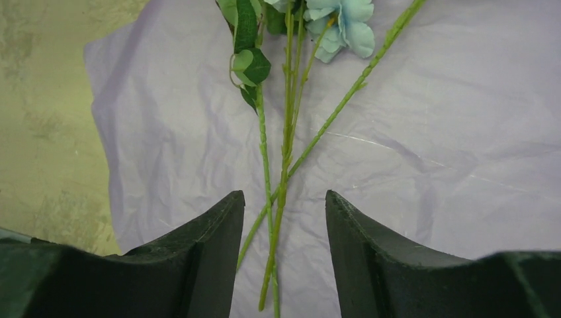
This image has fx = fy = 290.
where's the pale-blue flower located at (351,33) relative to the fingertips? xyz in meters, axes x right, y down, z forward (0.059, -0.139, 0.101)
